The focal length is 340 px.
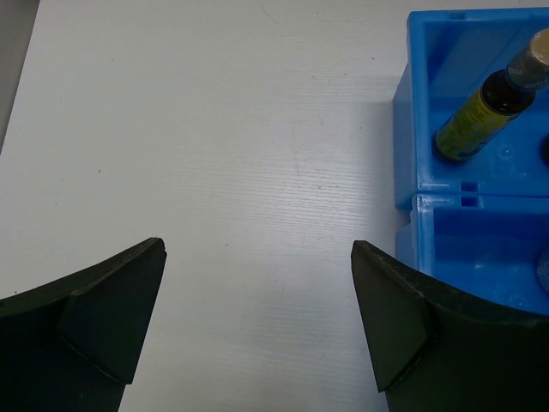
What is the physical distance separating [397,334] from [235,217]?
0.281 m

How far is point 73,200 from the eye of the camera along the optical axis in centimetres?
39.4

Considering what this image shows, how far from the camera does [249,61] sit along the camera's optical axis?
1.325 ft

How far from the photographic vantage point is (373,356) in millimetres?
119

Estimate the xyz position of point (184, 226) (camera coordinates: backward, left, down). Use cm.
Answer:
(-37.1, 9.2, 1.9)

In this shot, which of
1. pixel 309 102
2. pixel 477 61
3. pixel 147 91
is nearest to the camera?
pixel 477 61

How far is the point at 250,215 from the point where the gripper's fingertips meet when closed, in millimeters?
216

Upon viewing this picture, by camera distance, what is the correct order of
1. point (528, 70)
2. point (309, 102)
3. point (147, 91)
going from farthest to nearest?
point (147, 91) → point (309, 102) → point (528, 70)

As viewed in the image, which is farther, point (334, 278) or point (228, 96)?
point (228, 96)

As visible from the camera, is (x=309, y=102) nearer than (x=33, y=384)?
No

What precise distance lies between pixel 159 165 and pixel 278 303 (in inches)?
8.11

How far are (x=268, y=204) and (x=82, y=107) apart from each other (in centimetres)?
26.8

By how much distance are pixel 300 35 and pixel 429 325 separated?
0.403 meters

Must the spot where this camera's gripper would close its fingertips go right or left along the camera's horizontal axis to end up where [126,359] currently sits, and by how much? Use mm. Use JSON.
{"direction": "left", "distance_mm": 43}

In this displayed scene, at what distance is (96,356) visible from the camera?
0.307 feet

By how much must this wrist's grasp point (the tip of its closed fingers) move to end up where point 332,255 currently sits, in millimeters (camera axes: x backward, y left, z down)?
(-197, -71, 31)

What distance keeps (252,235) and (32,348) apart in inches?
11.54

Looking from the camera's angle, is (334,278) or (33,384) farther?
(334,278)

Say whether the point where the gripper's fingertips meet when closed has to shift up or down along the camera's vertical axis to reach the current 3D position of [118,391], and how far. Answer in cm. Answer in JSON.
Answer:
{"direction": "down", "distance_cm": 4.3}

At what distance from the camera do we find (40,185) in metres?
0.403

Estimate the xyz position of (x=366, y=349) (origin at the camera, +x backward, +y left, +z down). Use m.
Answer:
(-0.324, -0.096, 0.136)

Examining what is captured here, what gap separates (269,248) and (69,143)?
0.281 m

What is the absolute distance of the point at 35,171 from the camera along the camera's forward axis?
1.339ft

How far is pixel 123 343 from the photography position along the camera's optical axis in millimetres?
110

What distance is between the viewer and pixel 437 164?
0.347 m

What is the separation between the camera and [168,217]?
0.375 metres

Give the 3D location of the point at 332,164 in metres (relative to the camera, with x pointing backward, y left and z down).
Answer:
(-0.366, -0.070, -0.049)
